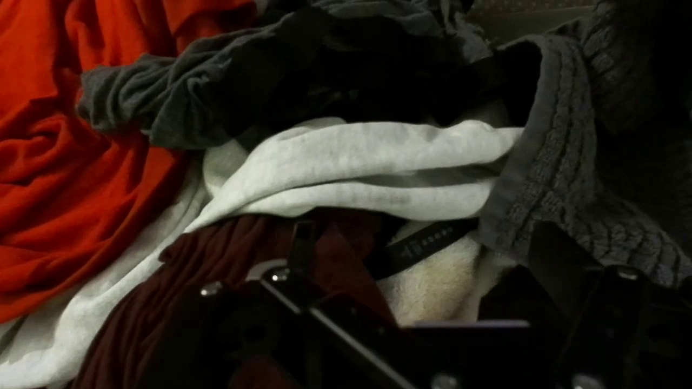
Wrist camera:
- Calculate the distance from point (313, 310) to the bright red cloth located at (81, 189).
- 310 millimetres
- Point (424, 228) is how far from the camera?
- 235 millimetres
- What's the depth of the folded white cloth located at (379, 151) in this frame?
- 213 millimetres
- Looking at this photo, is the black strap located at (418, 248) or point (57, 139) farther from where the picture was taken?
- point (57, 139)
